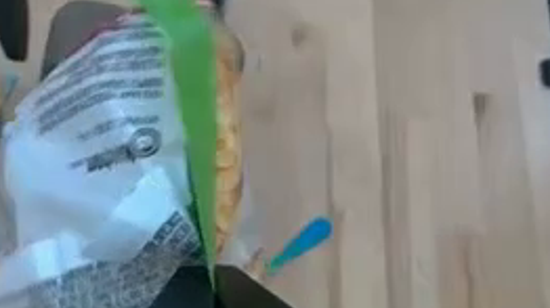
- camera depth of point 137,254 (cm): 11.0
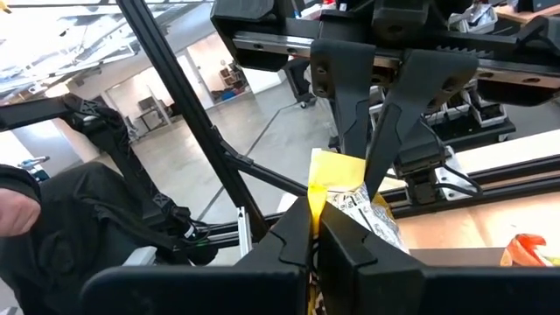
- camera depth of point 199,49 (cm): 506.2
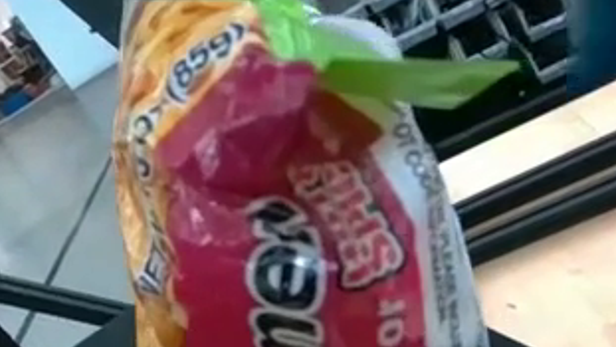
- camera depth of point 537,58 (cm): 217.1
